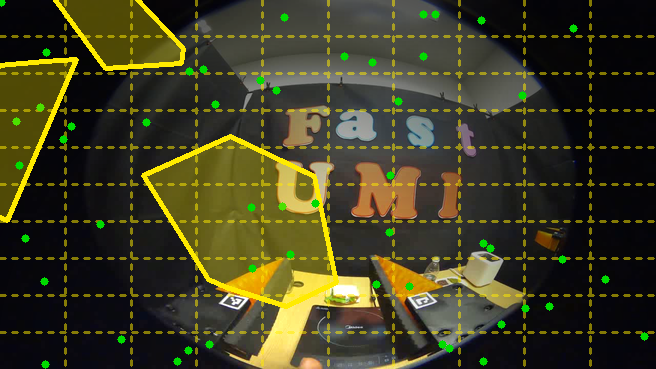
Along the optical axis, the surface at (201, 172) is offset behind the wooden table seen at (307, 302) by 5.4 inches.
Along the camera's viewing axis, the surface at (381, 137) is 33.2 inches out.
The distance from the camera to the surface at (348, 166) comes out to 33.1 inches.
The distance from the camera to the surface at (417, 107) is 33.2 inches.
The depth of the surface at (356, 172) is 32.8 inches.
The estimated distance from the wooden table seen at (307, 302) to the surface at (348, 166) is 29.3 inches.
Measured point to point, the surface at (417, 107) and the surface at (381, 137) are 15.9 inches apart.
